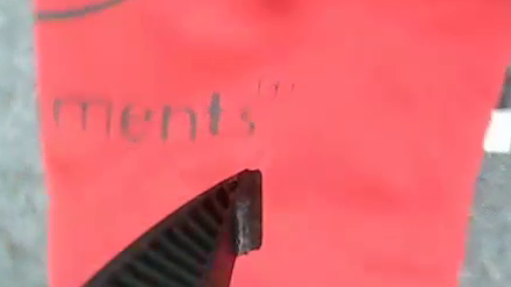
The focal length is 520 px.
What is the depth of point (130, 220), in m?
0.21
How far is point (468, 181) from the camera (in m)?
0.19
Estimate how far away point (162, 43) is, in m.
0.18
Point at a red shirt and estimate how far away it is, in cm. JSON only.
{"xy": [301, 9], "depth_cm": 17.3}
